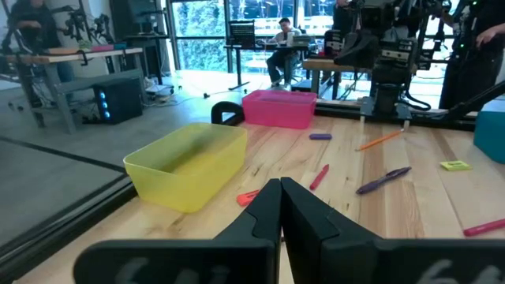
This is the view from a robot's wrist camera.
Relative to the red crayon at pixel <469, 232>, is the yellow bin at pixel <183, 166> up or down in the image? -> up
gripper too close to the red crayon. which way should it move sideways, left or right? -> left
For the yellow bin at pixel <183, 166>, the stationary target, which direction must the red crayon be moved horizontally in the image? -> left
